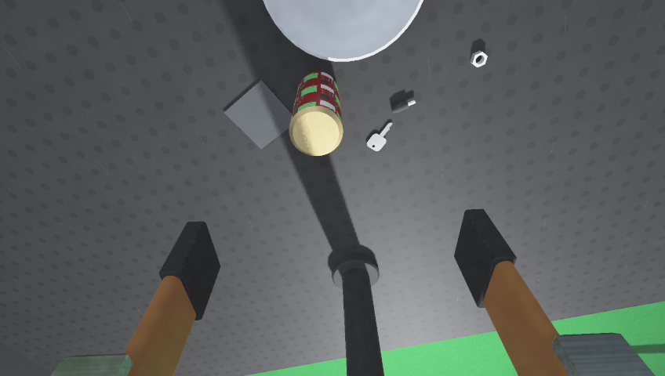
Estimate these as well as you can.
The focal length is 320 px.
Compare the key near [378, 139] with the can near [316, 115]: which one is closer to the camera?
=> The can is closer to the camera.
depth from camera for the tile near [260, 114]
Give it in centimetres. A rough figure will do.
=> About 43 centimeters.
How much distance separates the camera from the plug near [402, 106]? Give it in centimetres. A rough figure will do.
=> 42 centimeters.
